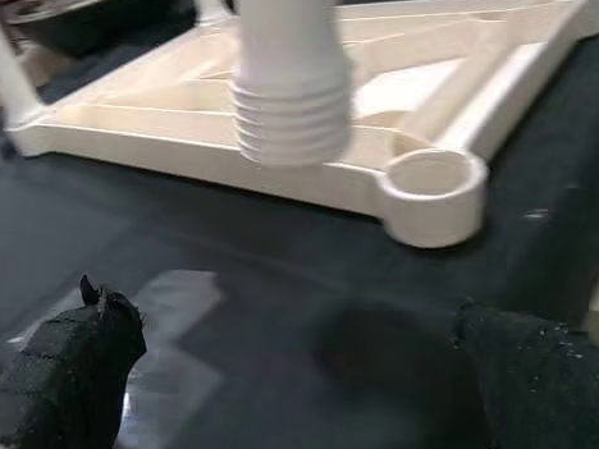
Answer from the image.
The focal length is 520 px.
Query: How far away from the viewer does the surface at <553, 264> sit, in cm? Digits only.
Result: 28.4
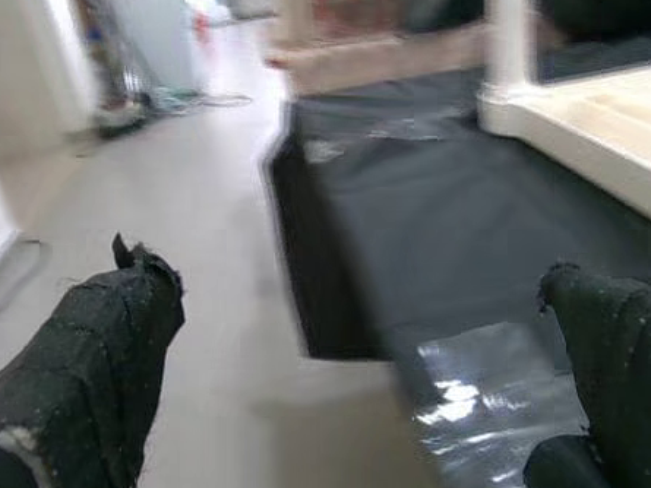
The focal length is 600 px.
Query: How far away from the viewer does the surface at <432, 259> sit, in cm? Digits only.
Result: 42.2
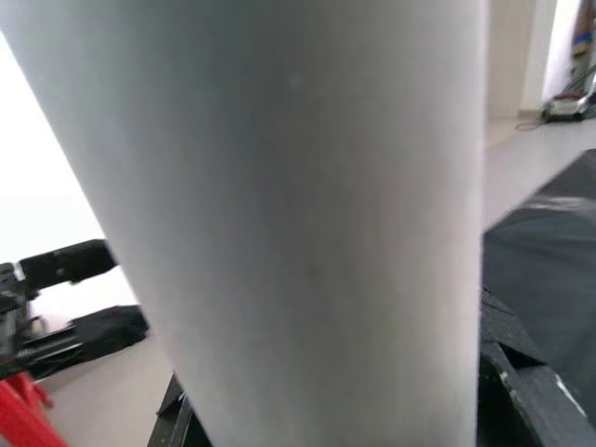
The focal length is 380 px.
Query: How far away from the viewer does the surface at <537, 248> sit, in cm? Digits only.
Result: 41.8
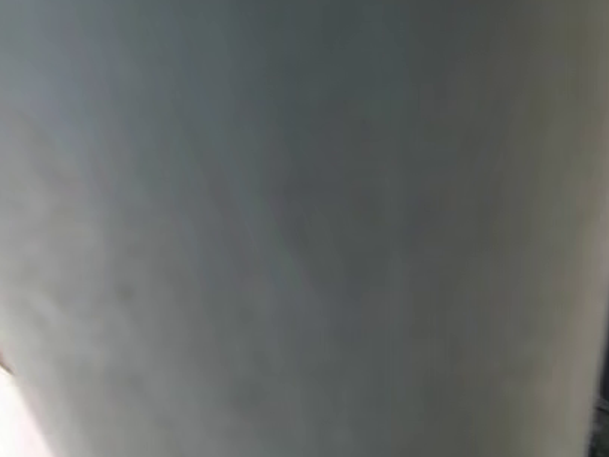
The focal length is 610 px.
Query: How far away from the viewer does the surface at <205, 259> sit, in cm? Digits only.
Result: 4.9
